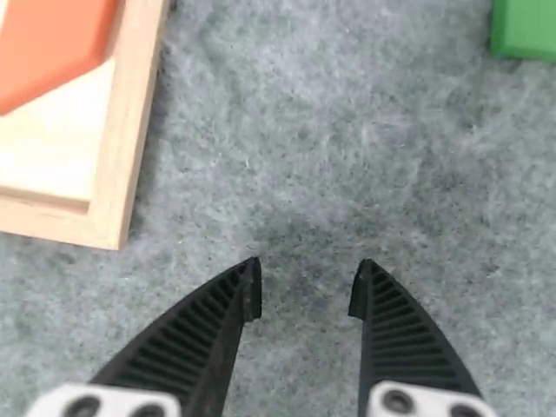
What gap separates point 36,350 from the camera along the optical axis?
133mm

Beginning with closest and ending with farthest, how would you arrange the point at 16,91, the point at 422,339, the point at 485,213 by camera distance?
the point at 422,339 < the point at 16,91 < the point at 485,213

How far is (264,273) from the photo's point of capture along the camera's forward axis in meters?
0.139

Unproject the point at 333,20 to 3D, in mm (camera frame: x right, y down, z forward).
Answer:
(20, -63, 136)

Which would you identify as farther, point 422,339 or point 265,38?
point 265,38

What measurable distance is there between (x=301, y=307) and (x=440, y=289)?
5.2 centimetres

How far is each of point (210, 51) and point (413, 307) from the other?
101mm

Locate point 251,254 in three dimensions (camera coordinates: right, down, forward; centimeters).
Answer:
(-0.8, 1.8, 13.8)

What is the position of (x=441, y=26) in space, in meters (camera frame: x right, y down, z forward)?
(0.059, -0.062, 0.139)

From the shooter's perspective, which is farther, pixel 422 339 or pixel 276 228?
pixel 276 228

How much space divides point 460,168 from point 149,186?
10.9 centimetres

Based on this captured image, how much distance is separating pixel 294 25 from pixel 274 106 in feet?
0.092

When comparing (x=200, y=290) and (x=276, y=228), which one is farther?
(x=276, y=228)

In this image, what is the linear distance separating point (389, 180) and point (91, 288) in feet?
0.358

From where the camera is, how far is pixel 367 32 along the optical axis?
5.40 inches

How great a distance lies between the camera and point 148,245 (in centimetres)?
13.5

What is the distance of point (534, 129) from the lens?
0.144 meters

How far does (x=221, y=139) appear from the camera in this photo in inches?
5.30

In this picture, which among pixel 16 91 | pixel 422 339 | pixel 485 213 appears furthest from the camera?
pixel 485 213

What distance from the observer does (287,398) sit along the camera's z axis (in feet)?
0.467

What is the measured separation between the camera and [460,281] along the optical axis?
0.146 m

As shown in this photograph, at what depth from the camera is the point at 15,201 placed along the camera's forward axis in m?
0.123

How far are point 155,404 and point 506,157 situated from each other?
13.9 centimetres
